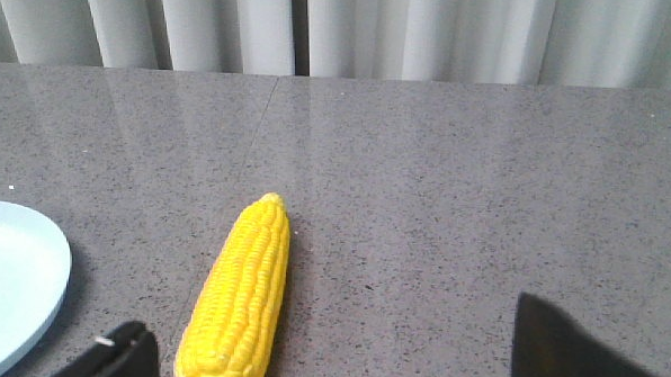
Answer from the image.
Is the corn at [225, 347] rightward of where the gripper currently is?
Nope
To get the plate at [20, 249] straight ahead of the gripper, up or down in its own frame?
Move down.
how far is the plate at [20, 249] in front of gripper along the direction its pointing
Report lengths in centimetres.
27.2 cm along the approach axis.
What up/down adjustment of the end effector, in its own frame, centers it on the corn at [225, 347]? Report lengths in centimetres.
It's 9.9 cm down in the gripper's frame.
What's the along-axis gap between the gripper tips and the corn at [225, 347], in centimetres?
The corn at [225, 347] is 14.6 cm ahead.
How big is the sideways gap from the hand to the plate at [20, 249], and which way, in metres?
0.230 m left, roughly.
